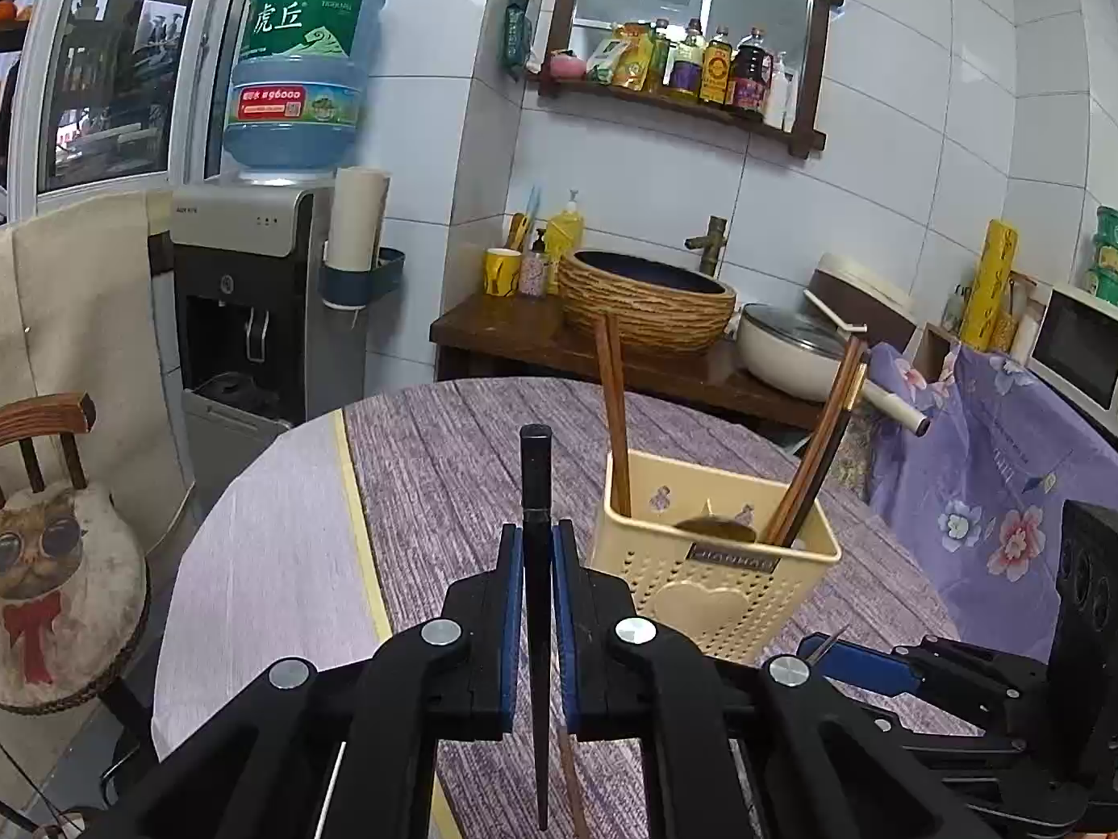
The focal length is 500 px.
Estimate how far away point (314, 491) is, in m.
0.426
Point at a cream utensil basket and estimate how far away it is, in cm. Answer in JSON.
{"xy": [729, 594], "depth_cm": 25.0}
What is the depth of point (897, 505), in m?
0.746
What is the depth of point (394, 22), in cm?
72.0
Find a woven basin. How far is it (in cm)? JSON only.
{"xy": [666, 306], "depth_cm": 85.5}
